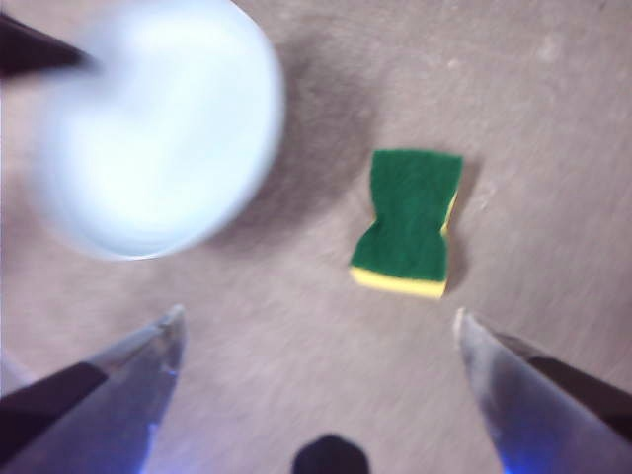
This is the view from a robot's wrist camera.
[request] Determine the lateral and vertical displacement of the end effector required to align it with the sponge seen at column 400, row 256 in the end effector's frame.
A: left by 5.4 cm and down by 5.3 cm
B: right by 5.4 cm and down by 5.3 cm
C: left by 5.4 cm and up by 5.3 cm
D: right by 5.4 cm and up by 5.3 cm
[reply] B
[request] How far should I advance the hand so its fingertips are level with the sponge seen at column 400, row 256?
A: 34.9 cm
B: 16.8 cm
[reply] B
